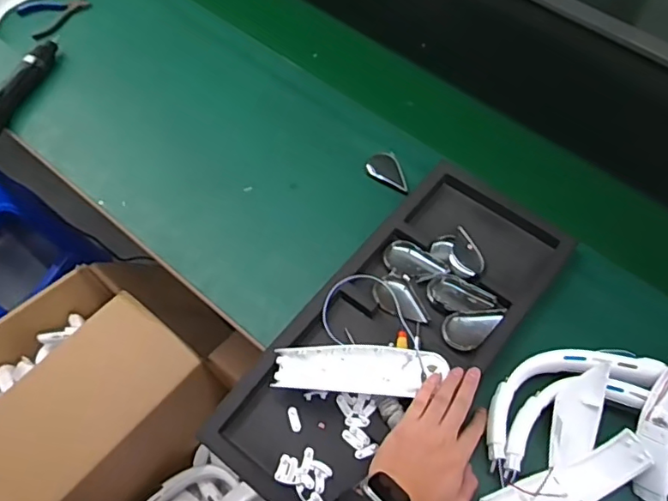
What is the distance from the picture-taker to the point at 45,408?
1000 mm

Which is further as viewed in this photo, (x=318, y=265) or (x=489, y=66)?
(x=489, y=66)

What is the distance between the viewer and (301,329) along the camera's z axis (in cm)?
67.2

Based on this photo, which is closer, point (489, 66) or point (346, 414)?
point (346, 414)

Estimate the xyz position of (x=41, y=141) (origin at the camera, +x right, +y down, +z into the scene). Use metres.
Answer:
(-0.457, -0.170, 0.912)

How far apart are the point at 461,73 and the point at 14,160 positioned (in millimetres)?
1353

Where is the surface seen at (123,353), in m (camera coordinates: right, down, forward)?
(-0.384, 0.191, 1.026)

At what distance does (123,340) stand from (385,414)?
607mm

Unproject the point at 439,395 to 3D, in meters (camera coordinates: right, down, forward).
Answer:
(0.118, 0.162, 0.597)

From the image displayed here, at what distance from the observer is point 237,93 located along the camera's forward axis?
938 mm

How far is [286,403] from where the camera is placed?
646 mm

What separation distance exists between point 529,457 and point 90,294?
1.13 metres

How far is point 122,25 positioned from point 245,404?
2.515ft

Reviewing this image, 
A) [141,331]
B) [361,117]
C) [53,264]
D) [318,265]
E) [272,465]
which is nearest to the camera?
[272,465]

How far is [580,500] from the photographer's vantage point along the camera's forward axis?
0.55 m

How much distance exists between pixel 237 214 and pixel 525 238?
41.2 centimetres

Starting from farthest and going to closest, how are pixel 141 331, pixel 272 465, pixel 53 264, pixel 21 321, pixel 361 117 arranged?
pixel 53 264 > pixel 21 321 > pixel 141 331 > pixel 361 117 > pixel 272 465

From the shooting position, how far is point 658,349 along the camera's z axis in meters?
0.64

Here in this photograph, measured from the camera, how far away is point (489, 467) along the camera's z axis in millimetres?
592

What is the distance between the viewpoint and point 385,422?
2.021 ft

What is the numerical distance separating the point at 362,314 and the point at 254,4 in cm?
128.3

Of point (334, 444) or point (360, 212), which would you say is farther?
point (360, 212)

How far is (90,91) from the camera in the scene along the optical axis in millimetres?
962
